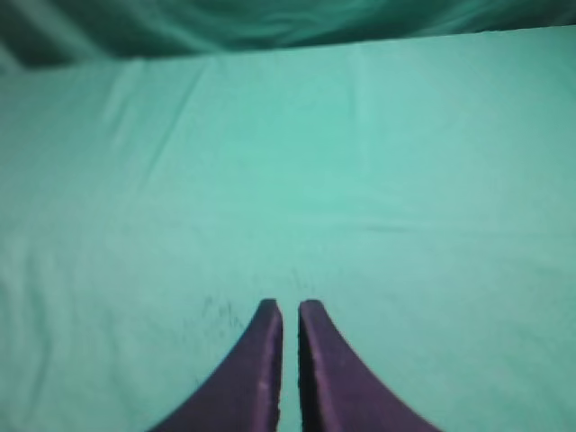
(1) How far is the spot at pixel (193, 308) from where the picture was taken? (in cm)
Solution: approx. 37.5 centimetres
(2) Which of the spot at pixel (195, 307) and the spot at pixel (312, 151) is at the greater distance from the camera?
Solution: the spot at pixel (312, 151)
(3) Give me the range from the camera to the spot at pixel (293, 157). (in cm)
Solution: approx. 49.7 centimetres
(4) Give me the depth of the spot at pixel (143, 412). (in cm)
Solution: approx. 32.0 centimetres
(5) What's the z-distance of the spot at pixel (279, 214) from the camera? (in cm)
Solution: approx. 43.7 centimetres
(6) Depth estimate for the spot at pixel (66, 103), please. (in cm)
Solution: approx. 67.7 centimetres
(7) Estimate how far the spot at pixel (66, 103) lies from the spot at pixel (193, 308) in the physical scene. (in cm)
Solution: approx. 46.4 centimetres
